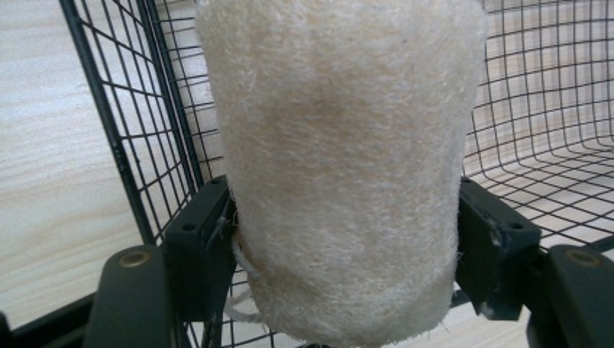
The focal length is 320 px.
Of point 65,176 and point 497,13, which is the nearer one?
point 65,176

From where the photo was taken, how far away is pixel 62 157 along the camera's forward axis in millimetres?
142

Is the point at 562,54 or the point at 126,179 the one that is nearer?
the point at 126,179

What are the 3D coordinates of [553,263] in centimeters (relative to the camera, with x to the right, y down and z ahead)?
(4.8, 1.7, 6.1)

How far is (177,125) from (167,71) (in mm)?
24

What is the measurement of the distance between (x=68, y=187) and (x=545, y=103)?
0.275 m

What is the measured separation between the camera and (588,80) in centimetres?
20.6

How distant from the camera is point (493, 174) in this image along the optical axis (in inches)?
7.84

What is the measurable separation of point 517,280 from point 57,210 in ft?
0.591

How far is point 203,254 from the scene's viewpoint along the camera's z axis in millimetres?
67

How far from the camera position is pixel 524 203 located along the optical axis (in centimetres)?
20.9

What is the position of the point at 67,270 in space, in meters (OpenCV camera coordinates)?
(-0.116, 0.046, 0.150)

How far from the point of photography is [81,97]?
5.53 inches

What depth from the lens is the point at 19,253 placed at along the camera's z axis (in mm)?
144

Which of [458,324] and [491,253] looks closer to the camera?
[491,253]

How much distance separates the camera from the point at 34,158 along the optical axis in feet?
0.459

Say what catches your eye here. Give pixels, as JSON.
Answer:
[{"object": "basket", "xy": [148, 145]}]

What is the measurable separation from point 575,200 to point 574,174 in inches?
0.74
